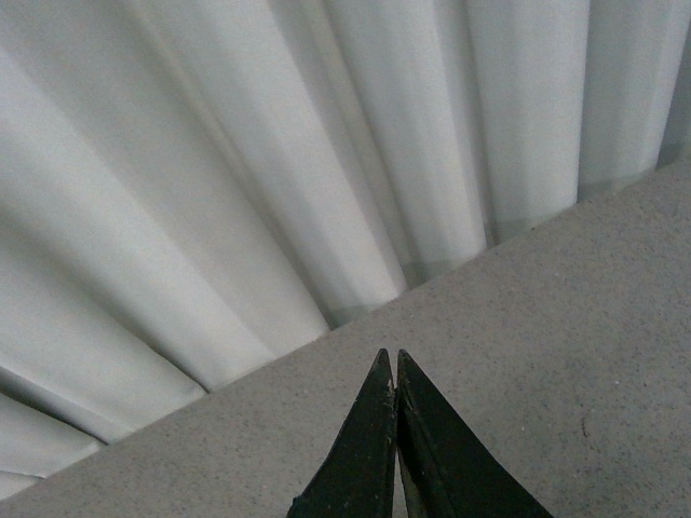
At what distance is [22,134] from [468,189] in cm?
39.9

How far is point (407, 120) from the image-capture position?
42.0 cm

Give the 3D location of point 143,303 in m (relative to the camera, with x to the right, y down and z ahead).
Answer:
(-0.211, 0.041, 0.445)

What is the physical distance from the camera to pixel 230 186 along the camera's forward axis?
1.255 ft

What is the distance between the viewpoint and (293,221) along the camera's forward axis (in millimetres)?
454

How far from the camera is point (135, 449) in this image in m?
0.506

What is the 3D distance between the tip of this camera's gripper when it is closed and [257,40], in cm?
28.6

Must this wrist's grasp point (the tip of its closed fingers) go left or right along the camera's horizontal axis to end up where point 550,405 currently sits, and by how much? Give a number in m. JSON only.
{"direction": "right", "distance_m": 0.178}

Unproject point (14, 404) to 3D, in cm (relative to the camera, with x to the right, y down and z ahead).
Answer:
(-34.9, 14.8, 44.8)

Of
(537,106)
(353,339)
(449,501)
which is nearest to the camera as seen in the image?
(449,501)

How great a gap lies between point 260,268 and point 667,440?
382 millimetres

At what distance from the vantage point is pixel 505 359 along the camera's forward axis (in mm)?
430

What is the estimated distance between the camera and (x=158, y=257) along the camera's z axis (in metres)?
0.393

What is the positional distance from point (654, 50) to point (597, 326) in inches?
11.27

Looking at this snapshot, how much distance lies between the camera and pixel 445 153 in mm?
434

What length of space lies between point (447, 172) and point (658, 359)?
0.262 meters

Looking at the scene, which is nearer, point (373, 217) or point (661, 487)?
point (661, 487)

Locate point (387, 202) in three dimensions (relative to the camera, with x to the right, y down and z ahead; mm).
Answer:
(46, -70, 486)

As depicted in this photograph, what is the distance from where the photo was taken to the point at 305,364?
19.94 inches

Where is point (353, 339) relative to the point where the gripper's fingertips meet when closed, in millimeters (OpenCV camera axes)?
(1, 66, 407)

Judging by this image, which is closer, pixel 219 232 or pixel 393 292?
pixel 219 232

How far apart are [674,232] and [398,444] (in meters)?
0.515

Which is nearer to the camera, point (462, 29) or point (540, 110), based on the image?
point (462, 29)

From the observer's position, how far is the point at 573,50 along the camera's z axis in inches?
15.38

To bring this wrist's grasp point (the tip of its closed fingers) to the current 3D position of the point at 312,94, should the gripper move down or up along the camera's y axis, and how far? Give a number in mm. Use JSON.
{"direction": "up", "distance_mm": 158}

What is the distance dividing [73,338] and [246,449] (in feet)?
0.677

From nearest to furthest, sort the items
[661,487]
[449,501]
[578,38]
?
[449,501]
[661,487]
[578,38]
